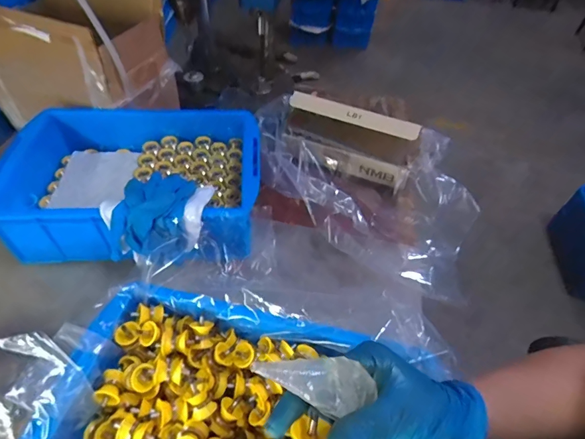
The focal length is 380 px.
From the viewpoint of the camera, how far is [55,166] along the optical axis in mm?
613

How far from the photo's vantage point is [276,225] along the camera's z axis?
601 mm

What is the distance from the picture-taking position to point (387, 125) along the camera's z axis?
614 millimetres

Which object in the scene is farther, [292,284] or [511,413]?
[292,284]

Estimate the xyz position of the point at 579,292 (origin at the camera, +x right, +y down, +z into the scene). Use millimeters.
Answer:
(860, 220, 1126)

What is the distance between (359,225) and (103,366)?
361 millimetres

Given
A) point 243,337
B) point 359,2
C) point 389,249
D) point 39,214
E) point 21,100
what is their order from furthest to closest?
point 359,2 > point 21,100 > point 389,249 > point 39,214 > point 243,337

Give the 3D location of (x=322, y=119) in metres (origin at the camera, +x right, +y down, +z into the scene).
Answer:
(0.052, -0.175, 0.660)

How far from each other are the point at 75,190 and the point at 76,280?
147mm

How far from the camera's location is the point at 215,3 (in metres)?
1.555

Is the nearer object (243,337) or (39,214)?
(243,337)

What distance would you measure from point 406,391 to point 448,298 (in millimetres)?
330

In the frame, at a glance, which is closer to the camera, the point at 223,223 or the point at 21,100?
the point at 223,223

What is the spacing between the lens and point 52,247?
51.9 cm

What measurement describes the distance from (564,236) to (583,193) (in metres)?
0.174

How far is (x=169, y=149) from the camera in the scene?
0.623 metres

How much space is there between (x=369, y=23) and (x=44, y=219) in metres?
1.995

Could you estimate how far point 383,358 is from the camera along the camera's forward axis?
253mm

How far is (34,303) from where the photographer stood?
50.9 cm

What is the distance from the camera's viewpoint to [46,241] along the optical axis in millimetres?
510

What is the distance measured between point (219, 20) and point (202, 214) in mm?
1439

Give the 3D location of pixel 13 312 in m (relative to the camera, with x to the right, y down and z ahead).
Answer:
(-0.371, 0.123, 0.499)

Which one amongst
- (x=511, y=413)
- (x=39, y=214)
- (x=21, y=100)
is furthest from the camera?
(x=21, y=100)
